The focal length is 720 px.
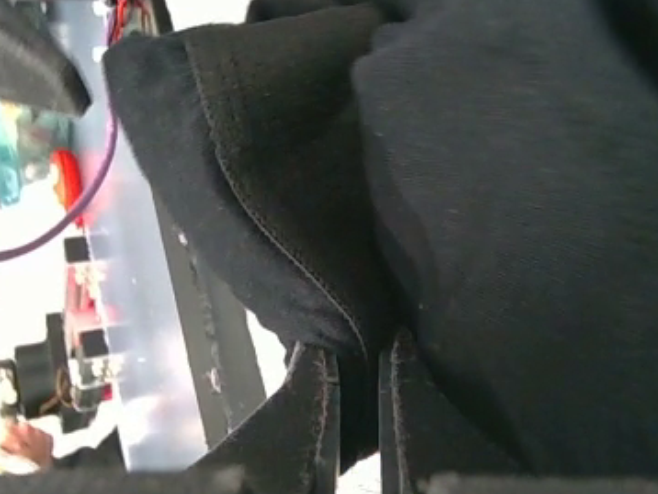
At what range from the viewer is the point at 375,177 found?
135 mm

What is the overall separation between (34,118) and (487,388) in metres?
0.75

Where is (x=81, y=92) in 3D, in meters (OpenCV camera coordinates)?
(-0.045, -0.028, 0.134)

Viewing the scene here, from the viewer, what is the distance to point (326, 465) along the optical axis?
8.0 cm

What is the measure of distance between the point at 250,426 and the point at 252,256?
4.6 centimetres

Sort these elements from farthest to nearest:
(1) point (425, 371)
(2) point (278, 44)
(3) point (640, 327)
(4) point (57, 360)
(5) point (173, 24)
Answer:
(4) point (57, 360) → (5) point (173, 24) → (2) point (278, 44) → (1) point (425, 371) → (3) point (640, 327)

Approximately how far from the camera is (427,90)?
0.12 meters

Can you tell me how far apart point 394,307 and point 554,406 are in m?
0.04

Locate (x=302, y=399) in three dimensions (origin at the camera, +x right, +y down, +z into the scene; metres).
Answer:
(-0.004, 0.021, 0.102)

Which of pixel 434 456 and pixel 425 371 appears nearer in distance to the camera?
pixel 434 456

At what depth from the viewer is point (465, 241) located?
116 millimetres

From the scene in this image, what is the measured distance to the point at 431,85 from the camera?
0.12 m

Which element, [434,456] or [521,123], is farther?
[521,123]

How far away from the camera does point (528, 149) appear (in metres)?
0.11

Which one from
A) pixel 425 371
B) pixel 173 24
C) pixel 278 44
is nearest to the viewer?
pixel 425 371

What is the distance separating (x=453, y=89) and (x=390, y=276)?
38mm

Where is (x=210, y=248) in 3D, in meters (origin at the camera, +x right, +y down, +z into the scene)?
(-0.022, 0.000, 0.138)

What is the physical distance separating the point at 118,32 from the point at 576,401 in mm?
395

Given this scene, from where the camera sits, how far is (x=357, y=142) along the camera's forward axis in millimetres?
138

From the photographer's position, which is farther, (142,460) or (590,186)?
(142,460)

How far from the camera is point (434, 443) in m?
0.09

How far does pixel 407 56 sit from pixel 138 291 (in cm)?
44.1

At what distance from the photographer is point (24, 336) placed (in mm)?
1089
